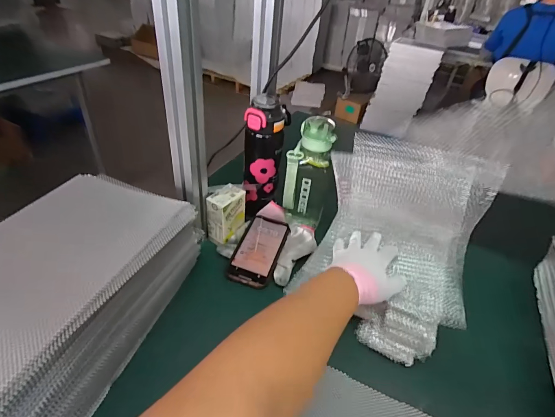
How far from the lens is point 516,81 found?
1.841 meters

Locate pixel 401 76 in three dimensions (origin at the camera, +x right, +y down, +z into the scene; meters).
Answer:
(0.853, -0.906, 2.214)

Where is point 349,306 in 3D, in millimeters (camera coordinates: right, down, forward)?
(89, 121, 397)

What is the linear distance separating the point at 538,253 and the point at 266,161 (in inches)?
22.33

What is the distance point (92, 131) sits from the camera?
165.4cm

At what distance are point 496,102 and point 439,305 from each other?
1963mm

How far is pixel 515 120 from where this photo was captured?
1876 mm

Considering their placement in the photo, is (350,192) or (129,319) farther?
(350,192)

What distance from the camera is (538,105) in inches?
71.51

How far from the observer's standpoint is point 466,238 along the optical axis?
1.714 feet

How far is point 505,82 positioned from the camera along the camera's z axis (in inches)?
74.03

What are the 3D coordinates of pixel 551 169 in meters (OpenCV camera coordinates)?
(0.919, -0.132, 1.079)

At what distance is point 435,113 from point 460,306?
2158 millimetres

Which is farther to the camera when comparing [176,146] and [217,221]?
[217,221]

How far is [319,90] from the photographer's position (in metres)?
2.793

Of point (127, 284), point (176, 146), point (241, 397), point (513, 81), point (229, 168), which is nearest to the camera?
point (241, 397)

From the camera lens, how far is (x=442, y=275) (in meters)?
0.509

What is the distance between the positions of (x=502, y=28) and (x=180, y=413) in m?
2.423

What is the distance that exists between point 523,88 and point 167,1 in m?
2.135

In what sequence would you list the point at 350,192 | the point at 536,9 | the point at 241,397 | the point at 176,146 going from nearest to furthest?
the point at 241,397, the point at 176,146, the point at 350,192, the point at 536,9

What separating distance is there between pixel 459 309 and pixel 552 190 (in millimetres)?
944

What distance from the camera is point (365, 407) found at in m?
0.432

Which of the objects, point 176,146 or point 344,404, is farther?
point 176,146
